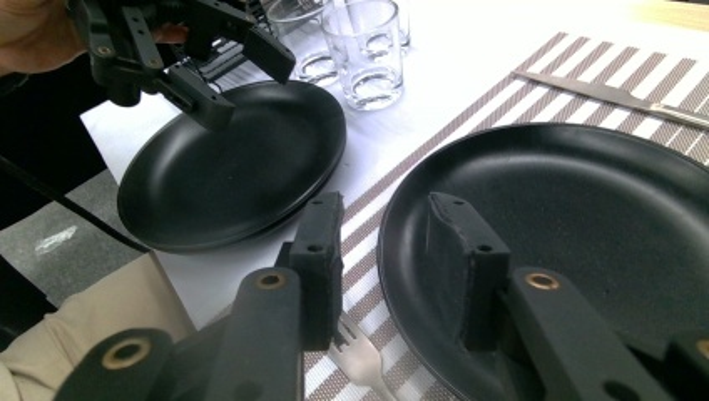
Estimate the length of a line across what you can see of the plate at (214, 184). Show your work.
Physical size ≈ 20.2 cm
Opposite edges: (124, 224), (341, 112)
Size in pixels = √((341 - 124)² + (224 - 112)²) = 244 px
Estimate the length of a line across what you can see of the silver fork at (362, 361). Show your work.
Physical size ≈ 2.2 cm
Opposite edges: (347, 374), (377, 350)
Size in pixels = √((377 - 347)² + (374 - 350)²) = 38 px
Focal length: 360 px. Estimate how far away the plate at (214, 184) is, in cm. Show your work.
Distance = focal length · physical size / size in pixels = 360 · 20.2 / 244 = 29.8 cm
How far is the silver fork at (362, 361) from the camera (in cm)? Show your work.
Distance = focal length · physical size / size in pixels = 360 · 2.2 / 38 = 20.8 cm
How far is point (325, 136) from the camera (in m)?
0.323
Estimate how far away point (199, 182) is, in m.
0.334
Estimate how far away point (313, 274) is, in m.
0.075
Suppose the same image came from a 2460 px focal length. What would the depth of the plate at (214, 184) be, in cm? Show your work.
Distance = focal length · physical size / size in pixels = 2460 · 20.2 / 244 = 203.7 cm
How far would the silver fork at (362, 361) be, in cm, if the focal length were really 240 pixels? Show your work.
Distance = focal length · physical size / size in pixels = 240 · 2.2 / 38 = 13.9 cm
